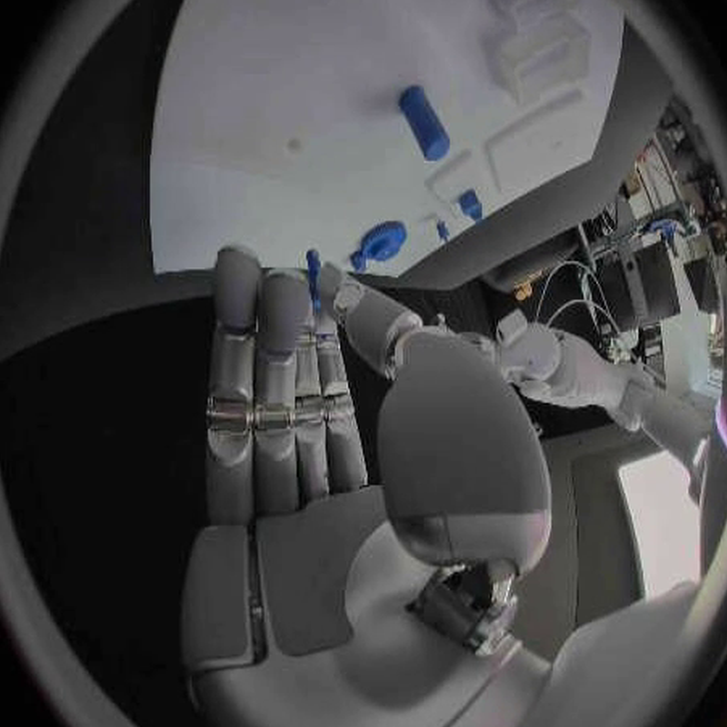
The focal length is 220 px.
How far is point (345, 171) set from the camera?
15.1 cm

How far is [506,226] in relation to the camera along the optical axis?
1.192 ft

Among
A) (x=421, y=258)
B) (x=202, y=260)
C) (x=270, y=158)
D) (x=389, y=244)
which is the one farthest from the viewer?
(x=421, y=258)

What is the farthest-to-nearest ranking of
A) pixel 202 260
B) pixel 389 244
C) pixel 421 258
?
pixel 421 258 > pixel 389 244 > pixel 202 260

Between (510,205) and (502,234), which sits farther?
(502,234)

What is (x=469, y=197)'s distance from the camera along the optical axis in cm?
21.2

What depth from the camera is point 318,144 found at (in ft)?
0.389

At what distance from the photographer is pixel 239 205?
0.135 meters

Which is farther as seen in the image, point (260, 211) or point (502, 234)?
point (502, 234)

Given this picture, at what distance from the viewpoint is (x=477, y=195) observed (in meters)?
0.228

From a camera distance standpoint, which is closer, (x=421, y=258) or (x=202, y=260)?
(x=202, y=260)

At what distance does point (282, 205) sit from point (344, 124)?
75 mm

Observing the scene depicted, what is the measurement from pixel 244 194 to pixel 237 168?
0.86 inches

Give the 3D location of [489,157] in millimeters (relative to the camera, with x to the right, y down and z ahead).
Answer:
(128, -170, 163)

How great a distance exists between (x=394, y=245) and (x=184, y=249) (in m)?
0.231

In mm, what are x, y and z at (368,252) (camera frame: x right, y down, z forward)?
(6, -116, 270)

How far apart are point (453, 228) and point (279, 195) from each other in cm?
26.7

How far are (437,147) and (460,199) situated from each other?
17.2cm

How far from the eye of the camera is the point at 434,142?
0.087 meters

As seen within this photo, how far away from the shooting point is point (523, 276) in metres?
1.179

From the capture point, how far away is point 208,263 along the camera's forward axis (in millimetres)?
170

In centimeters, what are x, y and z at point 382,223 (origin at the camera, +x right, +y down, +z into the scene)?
(2.3, -13.3, 23.8)

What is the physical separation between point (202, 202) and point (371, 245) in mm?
200
